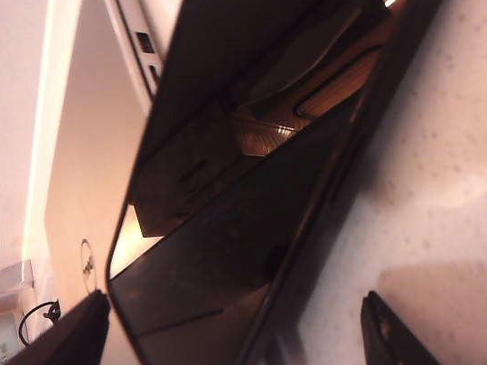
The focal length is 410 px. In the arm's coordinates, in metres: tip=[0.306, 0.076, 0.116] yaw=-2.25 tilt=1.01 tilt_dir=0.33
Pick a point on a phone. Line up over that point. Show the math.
Phone: pixel (301, 26)
Going straight down, the gripper lands at: (342, 274)
Gap right in the picture ≈ -0.004 m
Gap up in the picture ≈ 0.067 m
Picture right, in the arm's axes = (cos(yaw), sin(yaw)) = (cos(-2.25), sin(-2.25)) = (-0.628, -0.778)
Picture up, in the arm's axes = (-sin(yaw), cos(yaw)) = (0.778, -0.628)
Move = gap right × picture right + gap up × picture up = -0.004 × (-0.628, -0.778) + 0.067 × (0.778, -0.628) = (0.055, -0.039) m
New position = tip + move = (0.306, 0.076) + (0.055, -0.039) = (0.361, 0.037) m
Length of the move = √(0.055² + (-0.039)²) = 0.067 m
Lined up to begin with (within 0.02 m)? 0.067 ≥ 0.02, so no
